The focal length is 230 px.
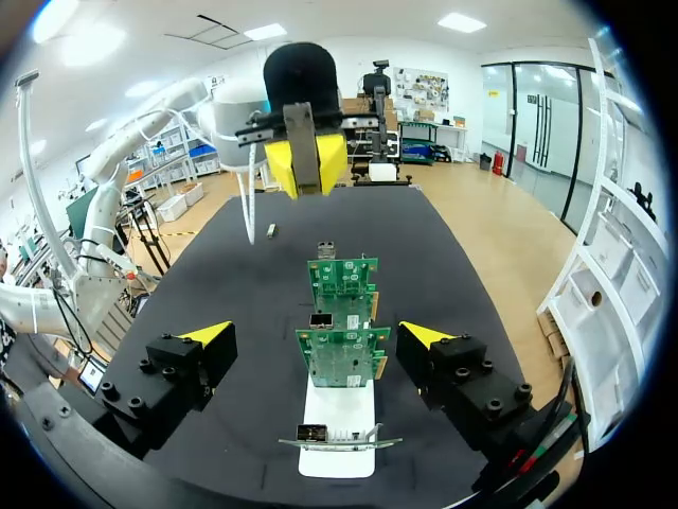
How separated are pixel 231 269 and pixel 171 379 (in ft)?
1.346

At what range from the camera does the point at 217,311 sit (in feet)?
1.134

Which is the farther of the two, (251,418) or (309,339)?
(251,418)

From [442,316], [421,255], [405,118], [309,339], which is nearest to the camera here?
[309,339]

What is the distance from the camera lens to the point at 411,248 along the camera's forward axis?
44.1 centimetres

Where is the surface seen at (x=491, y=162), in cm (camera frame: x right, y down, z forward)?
(321.5, -162.8, 321.6)

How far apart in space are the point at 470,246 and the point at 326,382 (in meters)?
1.836

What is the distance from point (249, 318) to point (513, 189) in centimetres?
397.3

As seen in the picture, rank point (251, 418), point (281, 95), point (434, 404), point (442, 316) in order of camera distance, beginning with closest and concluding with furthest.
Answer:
1. point (434, 404)
2. point (281, 95)
3. point (251, 418)
4. point (442, 316)

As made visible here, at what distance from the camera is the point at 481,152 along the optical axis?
365.0 centimetres

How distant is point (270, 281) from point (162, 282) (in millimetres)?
274

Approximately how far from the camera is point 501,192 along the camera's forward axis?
2431 millimetres

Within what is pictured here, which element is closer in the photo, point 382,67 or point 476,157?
point 382,67

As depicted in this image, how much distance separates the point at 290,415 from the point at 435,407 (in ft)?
0.704

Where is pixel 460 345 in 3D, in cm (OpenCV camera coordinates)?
(5.2, 3.8, 6.8)

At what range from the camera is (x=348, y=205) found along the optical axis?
0.625 meters

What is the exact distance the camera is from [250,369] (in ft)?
0.847

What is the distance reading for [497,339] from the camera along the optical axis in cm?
24.0

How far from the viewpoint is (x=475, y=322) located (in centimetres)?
27.5

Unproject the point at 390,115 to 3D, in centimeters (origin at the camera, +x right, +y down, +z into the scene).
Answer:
(99.5, -199.7, 286.4)

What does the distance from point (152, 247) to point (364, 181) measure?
2.426 metres

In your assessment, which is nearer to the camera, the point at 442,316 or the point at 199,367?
the point at 199,367

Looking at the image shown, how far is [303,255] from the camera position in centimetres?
45.7
